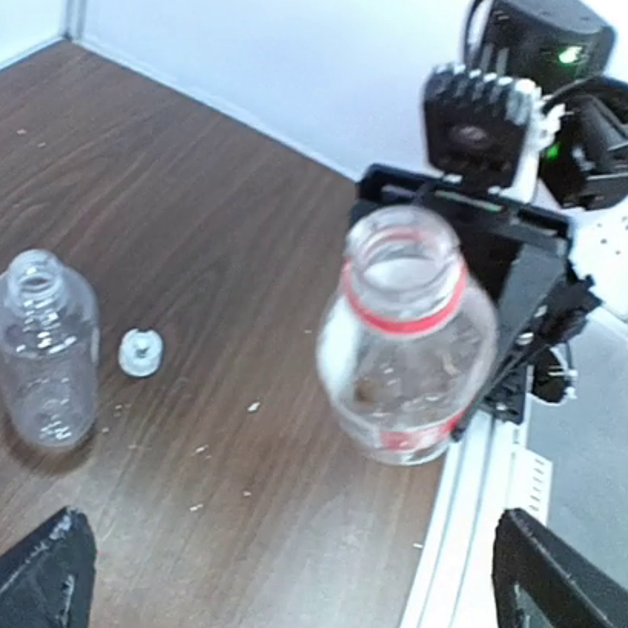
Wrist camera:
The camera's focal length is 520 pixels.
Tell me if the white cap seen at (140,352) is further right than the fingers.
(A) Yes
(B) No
B
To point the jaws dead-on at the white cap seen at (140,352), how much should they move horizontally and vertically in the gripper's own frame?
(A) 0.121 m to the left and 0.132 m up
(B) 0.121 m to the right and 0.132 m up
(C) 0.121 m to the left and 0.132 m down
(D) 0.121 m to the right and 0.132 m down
C
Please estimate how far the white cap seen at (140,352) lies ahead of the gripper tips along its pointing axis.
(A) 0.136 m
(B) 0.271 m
B
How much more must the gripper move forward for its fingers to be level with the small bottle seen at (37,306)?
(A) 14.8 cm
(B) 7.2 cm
A
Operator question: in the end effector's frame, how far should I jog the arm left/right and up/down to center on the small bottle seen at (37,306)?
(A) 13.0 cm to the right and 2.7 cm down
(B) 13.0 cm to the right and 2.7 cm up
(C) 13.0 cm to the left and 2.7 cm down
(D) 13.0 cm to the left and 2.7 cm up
C
